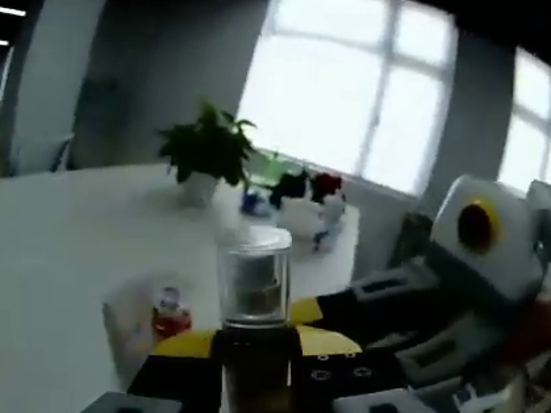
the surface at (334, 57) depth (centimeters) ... 214
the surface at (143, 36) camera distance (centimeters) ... 247
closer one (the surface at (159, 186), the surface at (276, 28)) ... surface at (159, 186)
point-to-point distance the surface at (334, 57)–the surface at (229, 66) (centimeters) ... 98
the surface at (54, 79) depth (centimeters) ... 178
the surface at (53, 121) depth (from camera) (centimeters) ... 198
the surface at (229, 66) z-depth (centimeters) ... 237
